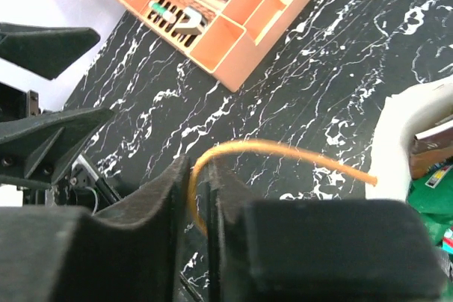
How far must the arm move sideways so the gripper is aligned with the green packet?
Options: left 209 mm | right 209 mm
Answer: right 209 mm
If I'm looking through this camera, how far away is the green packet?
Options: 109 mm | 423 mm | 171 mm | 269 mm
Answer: 269 mm
